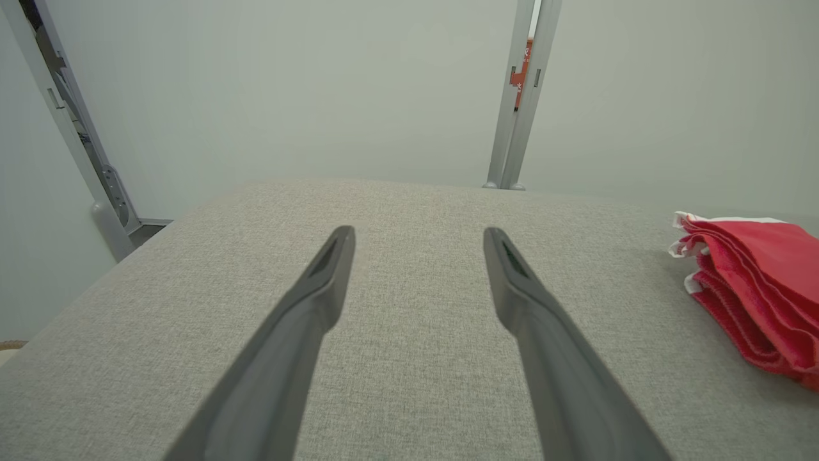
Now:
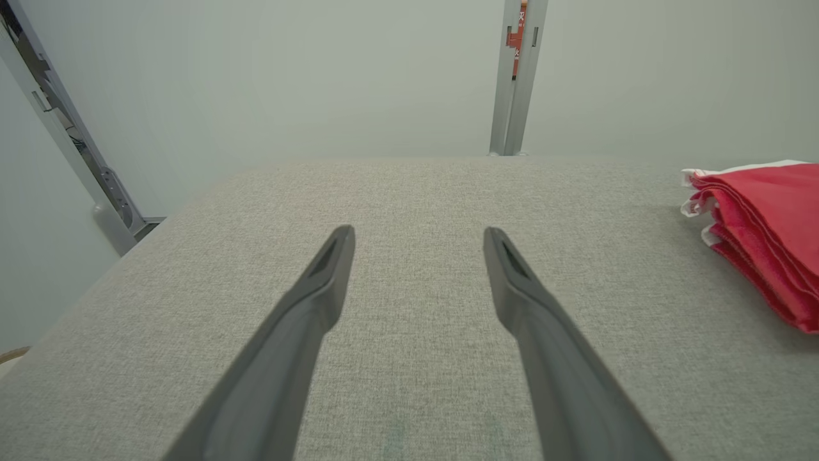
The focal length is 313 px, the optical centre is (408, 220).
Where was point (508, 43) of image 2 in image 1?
[511, 82]
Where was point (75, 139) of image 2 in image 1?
[81, 135]
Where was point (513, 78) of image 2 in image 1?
[515, 109]
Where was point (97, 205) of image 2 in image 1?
[97, 203]
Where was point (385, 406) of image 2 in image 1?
[373, 431]
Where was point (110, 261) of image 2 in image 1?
[106, 263]
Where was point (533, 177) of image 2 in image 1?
[527, 214]
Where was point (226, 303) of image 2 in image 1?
[224, 317]
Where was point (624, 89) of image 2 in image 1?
[618, 132]
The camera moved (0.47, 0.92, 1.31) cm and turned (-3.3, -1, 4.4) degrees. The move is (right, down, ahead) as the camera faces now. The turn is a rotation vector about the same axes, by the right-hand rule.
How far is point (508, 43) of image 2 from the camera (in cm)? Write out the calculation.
Match in image 1: (511, 82)
Lens distortion: small
With the camera's turn undone = (511, 82) rotated by (3.3, 1, -4.4) degrees = (508, 51)
Shift in y = 51 - 43 = 8 px, too small to triangulate
Depth: about 61.7 cm
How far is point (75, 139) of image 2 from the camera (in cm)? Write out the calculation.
Match in image 1: (81, 135)
Lens distortion: too large to triangulate
Depth: about 74.2 cm
